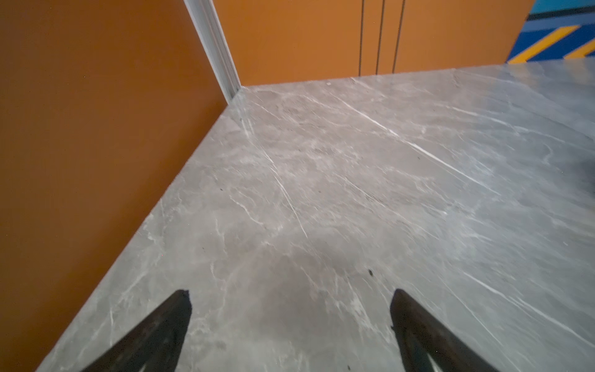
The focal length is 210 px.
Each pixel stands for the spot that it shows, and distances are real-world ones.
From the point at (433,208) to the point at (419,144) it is 11 centimeters.
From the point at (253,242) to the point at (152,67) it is 36 centimeters.
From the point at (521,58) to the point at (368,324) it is 56 centimeters.
